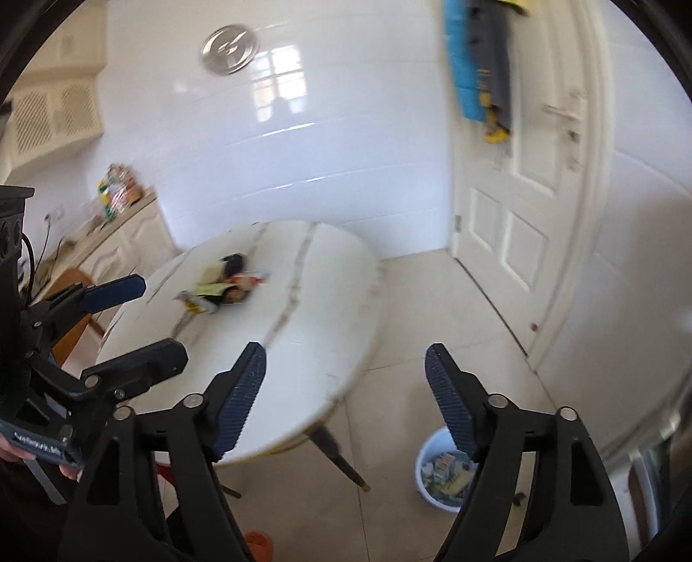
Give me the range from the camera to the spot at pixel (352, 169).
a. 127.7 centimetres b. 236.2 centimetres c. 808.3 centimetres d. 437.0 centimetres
a.
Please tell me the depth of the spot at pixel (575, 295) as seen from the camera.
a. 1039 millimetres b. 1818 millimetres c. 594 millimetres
c.
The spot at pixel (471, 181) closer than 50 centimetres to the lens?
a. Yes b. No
b.
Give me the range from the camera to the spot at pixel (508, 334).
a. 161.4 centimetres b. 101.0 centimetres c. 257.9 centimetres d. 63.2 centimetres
b.
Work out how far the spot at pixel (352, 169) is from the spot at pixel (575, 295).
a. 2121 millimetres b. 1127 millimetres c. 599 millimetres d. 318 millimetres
b.
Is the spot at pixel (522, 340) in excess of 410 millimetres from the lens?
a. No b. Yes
b.
